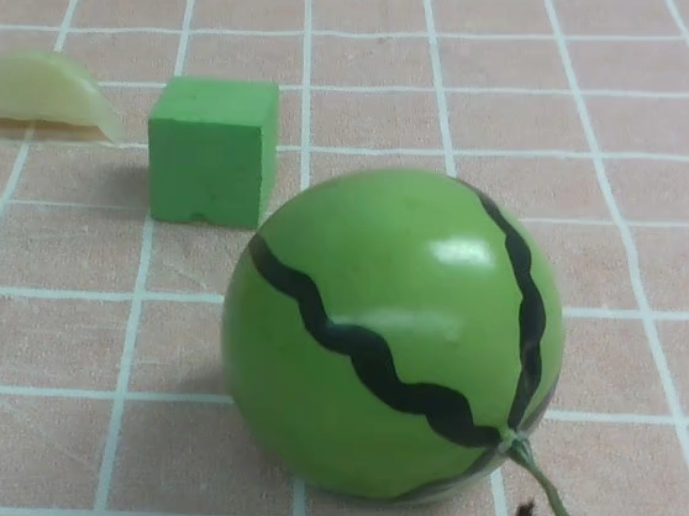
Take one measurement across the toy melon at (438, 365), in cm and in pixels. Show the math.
Actual size ~ 7.3 cm
Edge pixels: (228, 392), (563, 349)
Size in the image = sqrt((563 - 228)**2 + (392 - 349)**2) = 338 px
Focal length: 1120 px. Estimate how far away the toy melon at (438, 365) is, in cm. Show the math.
Depth = focal length * actual size / size in the image = 1120 * 7.3 / 338 = 24.2 cm
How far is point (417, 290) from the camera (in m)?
0.223
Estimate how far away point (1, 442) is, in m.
0.290
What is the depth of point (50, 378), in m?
0.307
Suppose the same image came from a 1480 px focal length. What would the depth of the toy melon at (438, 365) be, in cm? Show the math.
Depth = focal length * actual size / size in the image = 1480 * 7.3 / 338 = 32.0 cm
